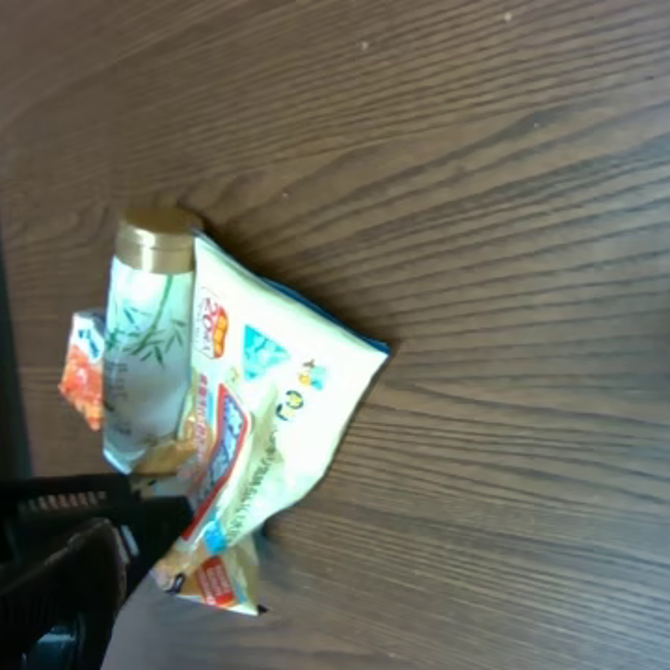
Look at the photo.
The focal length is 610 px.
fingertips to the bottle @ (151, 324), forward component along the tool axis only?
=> 26 cm.
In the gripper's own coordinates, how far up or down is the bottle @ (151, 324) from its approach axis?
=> 7 cm down.
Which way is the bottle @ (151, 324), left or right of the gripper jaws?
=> Left.
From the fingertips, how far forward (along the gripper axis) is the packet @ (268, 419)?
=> 20 cm.
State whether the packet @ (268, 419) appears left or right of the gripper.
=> Left.
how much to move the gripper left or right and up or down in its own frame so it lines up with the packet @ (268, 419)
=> 8 cm to the left, 10 cm down.
